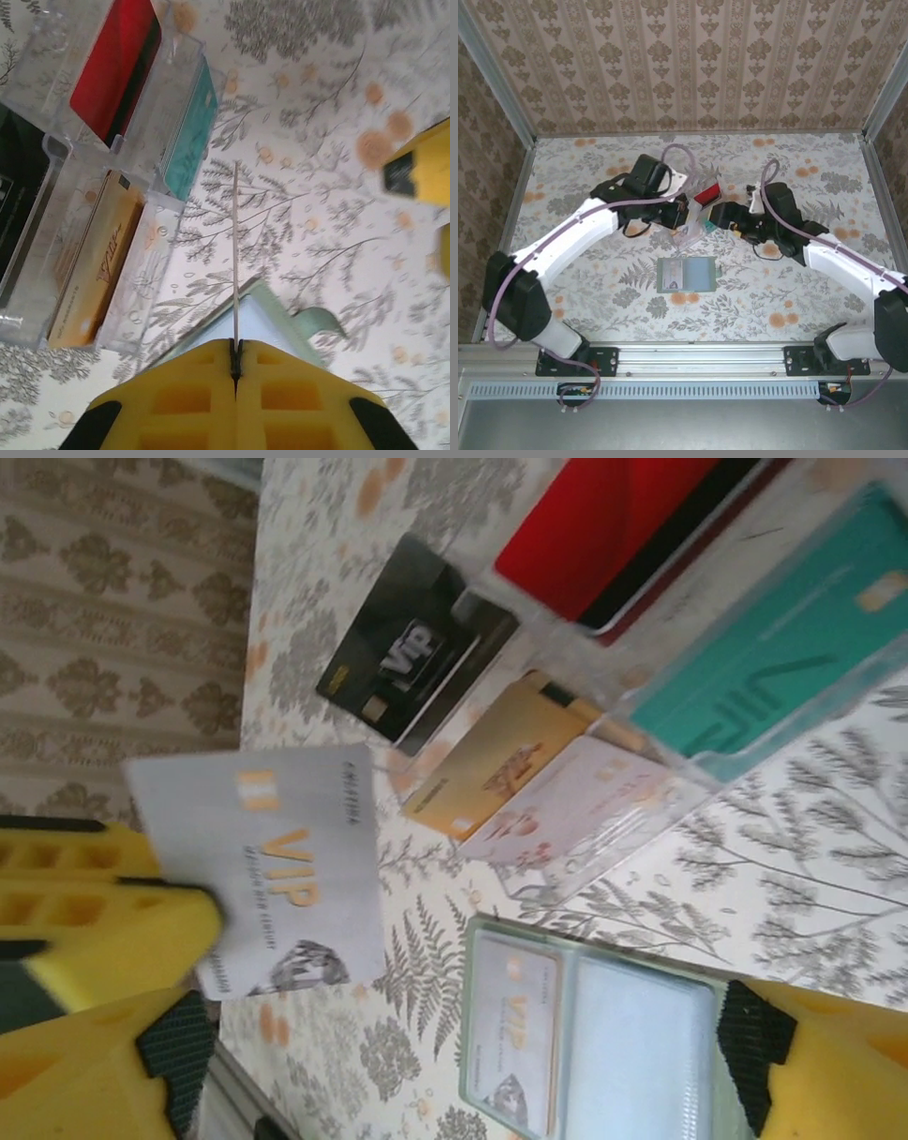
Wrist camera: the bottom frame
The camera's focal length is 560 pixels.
Prompt: What's the 3D distance the grey card near (270, 885) to the holder near (624, 1034)? In m, please.
Response: Roughly 0.166 meters.

Prompt: Planning a pinch grasp on the grey card near (270, 885): how wide is it? In m, please.
Response: Roughly 0.053 meters.

Prompt: Which object, the holder near (624, 1034) or the grey card near (270, 885), has more distance to the camera?
Response: The holder.

